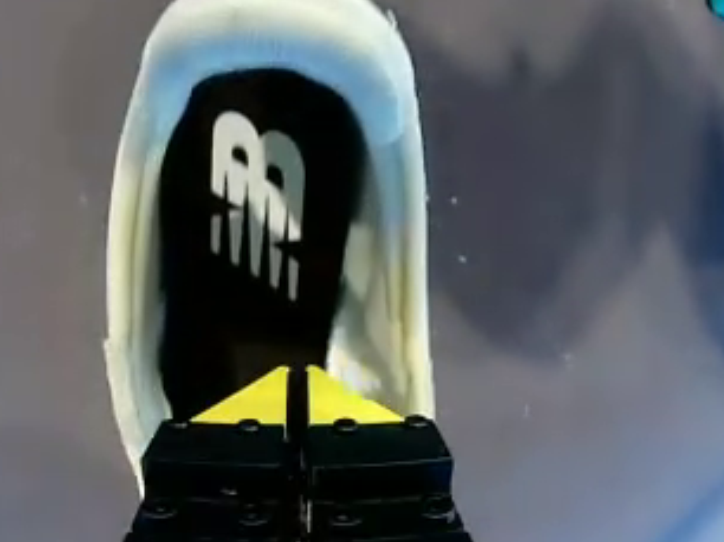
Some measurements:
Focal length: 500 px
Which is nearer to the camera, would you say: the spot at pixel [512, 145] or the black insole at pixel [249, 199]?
the black insole at pixel [249, 199]

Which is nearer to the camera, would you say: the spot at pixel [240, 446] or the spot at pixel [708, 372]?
the spot at pixel [240, 446]

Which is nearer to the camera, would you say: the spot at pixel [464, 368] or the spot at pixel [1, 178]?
the spot at pixel [1, 178]

